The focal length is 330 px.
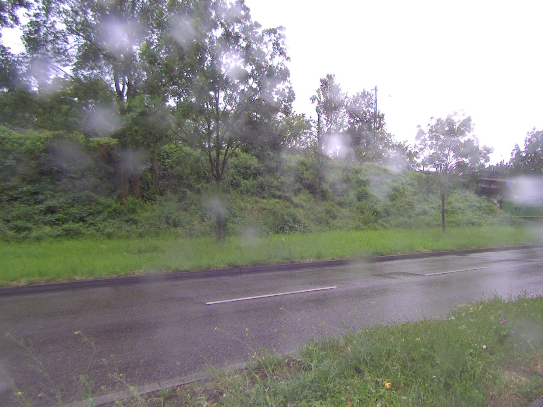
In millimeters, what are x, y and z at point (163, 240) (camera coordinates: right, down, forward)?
(-3995, 1316, 12714)

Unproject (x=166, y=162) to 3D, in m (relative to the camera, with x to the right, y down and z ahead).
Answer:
(-6.60, -2.51, 21.62)

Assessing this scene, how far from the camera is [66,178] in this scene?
17.6 meters

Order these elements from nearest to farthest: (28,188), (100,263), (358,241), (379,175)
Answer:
(100,263), (358,241), (28,188), (379,175)

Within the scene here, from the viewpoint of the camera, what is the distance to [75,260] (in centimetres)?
869

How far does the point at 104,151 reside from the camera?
65.9 ft

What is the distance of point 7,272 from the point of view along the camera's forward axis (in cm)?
780

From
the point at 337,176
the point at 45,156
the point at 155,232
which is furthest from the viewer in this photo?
the point at 337,176

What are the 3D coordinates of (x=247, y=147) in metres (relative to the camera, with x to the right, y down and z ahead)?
(-1.02, -2.34, 14.51)

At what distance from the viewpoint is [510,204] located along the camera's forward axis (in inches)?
1772

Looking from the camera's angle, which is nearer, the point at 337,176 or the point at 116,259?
the point at 116,259

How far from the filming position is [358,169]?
3080 centimetres

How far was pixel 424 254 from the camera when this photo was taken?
523 inches

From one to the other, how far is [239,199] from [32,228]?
32.1ft

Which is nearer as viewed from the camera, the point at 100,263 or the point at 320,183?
the point at 100,263

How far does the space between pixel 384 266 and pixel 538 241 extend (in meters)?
11.7

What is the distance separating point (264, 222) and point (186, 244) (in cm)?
564

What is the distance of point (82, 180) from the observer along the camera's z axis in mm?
16711

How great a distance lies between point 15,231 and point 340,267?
12.2m

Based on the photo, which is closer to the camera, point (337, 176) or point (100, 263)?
point (100, 263)

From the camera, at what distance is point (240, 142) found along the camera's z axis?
13.2 m

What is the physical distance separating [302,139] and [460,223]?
38.6 m

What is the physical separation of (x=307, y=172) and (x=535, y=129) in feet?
68.3
